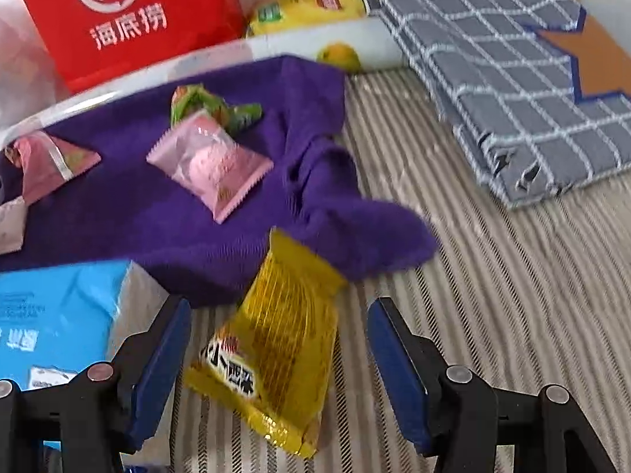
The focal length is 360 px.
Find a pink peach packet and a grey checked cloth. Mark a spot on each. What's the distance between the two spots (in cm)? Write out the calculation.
Pink peach packet: at (196, 153), depth ≈ 22.3 cm
Grey checked cloth: at (499, 83), depth ≈ 21.7 cm
Offset in the image plane ≈ 22.4 cm
Depth offset = 22.3 - 21.7 = 0.6 cm
Total distance = √(offset in the image plane² + depth offset²) = √(22.4² + 0.6²) = 22.4 cm
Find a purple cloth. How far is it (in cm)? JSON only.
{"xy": [122, 208], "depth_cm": 24.8}
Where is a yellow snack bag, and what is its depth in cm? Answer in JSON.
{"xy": [309, 9], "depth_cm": 35.0}
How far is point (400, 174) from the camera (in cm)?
22.4
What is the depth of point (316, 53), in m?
0.298
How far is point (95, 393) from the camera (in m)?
0.064
